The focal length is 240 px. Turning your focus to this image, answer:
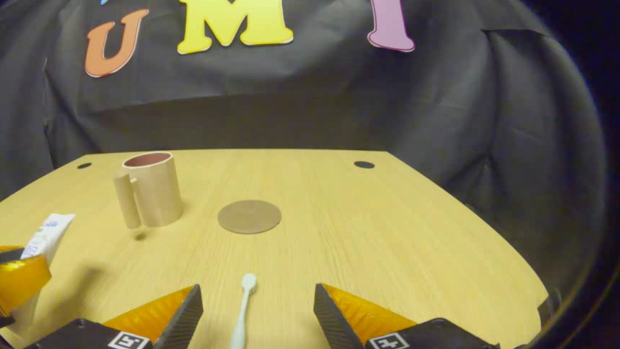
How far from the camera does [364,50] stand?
55.8 centimetres

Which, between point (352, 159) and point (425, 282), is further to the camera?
point (352, 159)

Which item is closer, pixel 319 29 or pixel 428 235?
pixel 428 235

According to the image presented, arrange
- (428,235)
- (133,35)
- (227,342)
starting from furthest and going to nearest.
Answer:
(133,35) > (428,235) > (227,342)

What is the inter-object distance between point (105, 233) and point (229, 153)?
40.8 centimetres

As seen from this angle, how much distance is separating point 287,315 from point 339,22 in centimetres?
73.3

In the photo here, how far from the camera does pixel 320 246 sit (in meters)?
0.239

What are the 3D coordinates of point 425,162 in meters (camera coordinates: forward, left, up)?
(0.711, -0.395, 0.049)

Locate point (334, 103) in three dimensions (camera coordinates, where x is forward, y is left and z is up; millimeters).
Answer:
(623, -77, 225)

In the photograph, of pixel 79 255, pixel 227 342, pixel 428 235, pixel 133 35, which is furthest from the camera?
pixel 133 35

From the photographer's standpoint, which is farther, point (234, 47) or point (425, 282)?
point (234, 47)

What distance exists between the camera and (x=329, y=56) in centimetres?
56.2

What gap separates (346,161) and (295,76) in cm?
29.3

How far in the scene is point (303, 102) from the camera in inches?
24.13

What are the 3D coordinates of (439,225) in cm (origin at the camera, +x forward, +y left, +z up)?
(29.2, -19.5, -7.9)

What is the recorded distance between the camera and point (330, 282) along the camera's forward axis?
0.616 feet

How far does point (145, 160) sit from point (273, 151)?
386 millimetres

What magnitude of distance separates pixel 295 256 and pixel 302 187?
0.187m

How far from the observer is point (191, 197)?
1.054ft

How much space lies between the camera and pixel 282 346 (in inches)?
4.64

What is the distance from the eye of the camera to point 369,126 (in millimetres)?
657

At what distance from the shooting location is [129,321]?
0.062m

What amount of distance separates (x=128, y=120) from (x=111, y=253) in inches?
23.43
